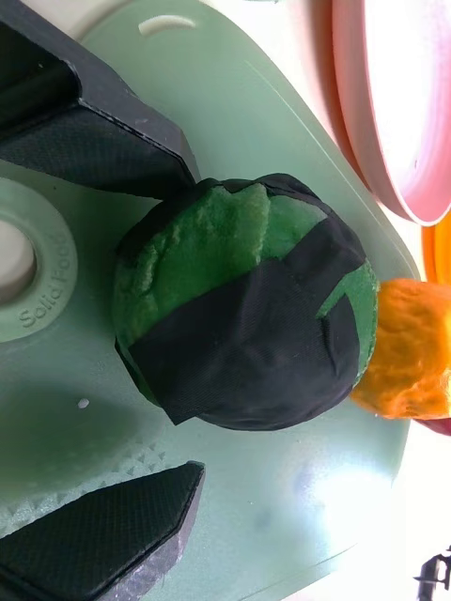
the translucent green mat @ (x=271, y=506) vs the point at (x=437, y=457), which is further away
point at (x=437, y=457)
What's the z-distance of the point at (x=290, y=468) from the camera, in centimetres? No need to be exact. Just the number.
17
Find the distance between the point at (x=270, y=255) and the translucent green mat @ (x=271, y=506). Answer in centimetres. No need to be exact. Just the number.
14
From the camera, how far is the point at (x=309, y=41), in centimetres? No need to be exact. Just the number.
16
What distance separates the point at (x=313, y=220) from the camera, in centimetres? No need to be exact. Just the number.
7
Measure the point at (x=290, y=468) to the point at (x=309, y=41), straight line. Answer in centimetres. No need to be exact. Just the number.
19
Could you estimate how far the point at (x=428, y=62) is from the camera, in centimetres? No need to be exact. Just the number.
25
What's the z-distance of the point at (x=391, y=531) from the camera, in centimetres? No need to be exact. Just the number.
30
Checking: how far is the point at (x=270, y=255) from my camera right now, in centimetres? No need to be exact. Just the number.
7
